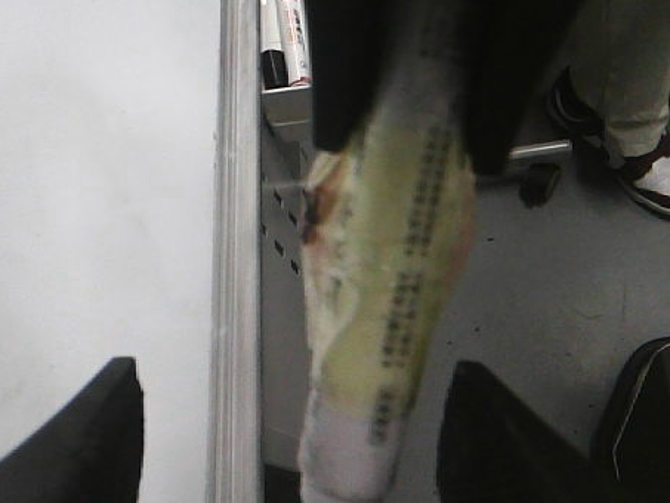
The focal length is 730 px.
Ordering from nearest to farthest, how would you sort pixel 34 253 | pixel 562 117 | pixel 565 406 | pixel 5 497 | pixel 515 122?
pixel 5 497 < pixel 515 122 < pixel 34 253 < pixel 565 406 < pixel 562 117

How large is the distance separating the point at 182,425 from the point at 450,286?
6.26 inches

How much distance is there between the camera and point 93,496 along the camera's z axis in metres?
0.089

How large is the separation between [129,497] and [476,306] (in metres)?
1.035

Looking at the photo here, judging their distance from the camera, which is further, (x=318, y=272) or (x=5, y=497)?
(x=318, y=272)

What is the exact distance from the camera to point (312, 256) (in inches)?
4.48

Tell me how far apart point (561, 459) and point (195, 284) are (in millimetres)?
192

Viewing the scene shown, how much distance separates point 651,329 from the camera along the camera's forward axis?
41.48 inches

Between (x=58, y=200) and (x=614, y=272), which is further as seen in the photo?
(x=614, y=272)

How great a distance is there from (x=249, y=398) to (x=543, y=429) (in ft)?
0.576

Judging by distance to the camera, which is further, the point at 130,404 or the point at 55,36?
the point at 55,36

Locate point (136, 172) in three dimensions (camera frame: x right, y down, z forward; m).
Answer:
(-0.073, -0.029, 0.263)

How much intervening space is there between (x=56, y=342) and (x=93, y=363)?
14 millimetres

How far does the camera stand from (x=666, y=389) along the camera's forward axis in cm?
84.9

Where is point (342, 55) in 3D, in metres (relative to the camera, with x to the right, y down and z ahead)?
(0.001, -0.026, 0.095)

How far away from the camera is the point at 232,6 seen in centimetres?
31.6

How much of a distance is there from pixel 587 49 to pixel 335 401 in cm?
97.2

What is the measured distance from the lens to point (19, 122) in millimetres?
239

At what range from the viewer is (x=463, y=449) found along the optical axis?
106mm

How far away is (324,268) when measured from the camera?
110 mm

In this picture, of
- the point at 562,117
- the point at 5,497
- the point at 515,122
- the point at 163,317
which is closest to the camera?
the point at 5,497

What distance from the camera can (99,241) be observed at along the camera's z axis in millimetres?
245

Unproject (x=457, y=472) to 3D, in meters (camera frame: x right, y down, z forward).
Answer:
(0.017, 0.031, 0.108)
